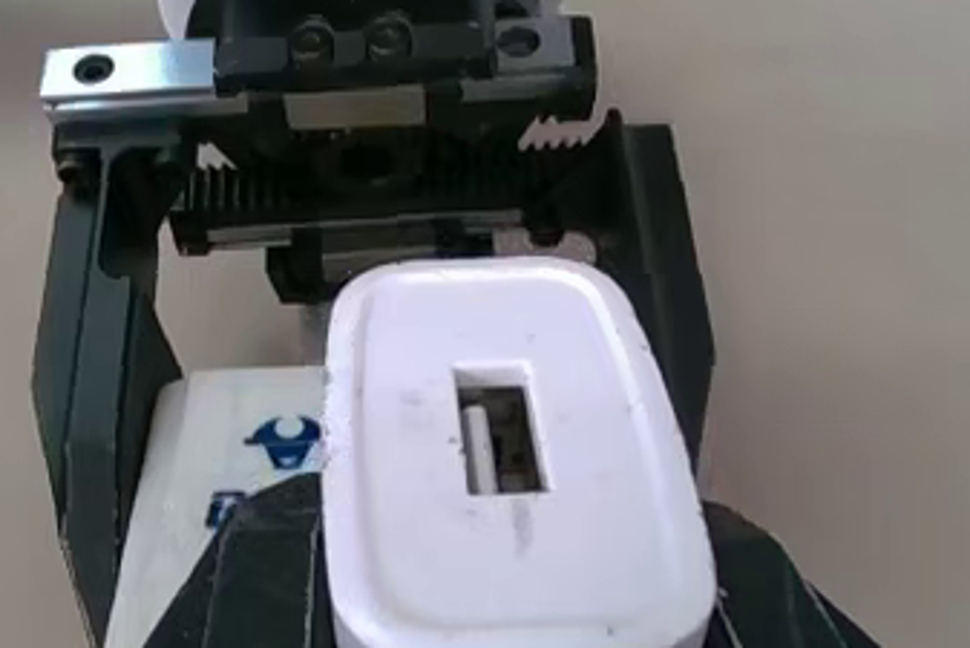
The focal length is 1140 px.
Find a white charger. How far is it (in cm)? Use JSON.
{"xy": [522, 577], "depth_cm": 6.9}
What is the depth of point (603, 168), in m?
0.156
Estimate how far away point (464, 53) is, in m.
0.144
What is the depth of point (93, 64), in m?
0.155
